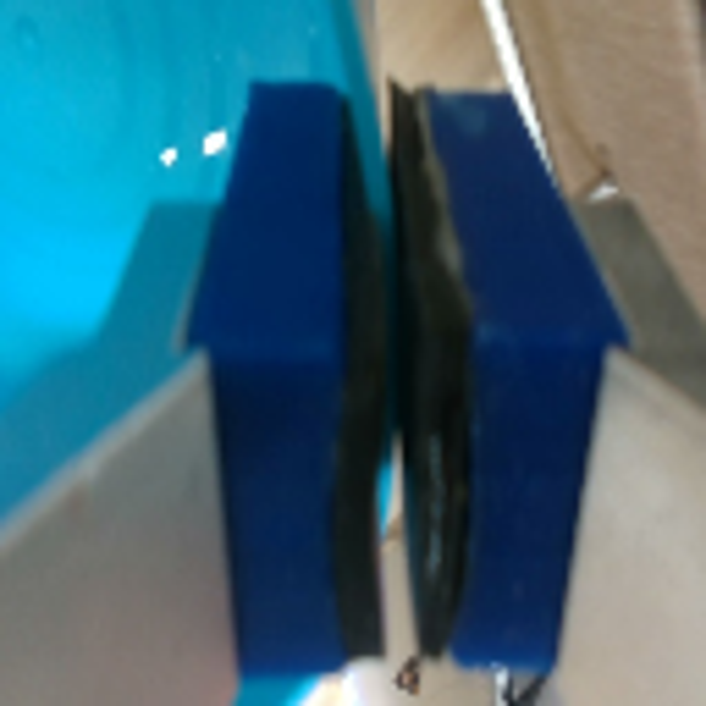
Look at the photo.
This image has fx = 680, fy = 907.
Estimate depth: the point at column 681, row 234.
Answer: 729 mm
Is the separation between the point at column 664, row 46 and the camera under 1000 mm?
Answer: yes
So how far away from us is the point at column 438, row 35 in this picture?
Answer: 622 mm
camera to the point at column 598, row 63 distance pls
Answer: 624 mm
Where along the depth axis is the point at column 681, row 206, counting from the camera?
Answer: 700 mm
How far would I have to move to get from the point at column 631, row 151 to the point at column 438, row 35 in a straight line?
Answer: 212 mm
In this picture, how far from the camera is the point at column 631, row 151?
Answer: 672 mm
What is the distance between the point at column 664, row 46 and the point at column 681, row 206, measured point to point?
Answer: 182 mm
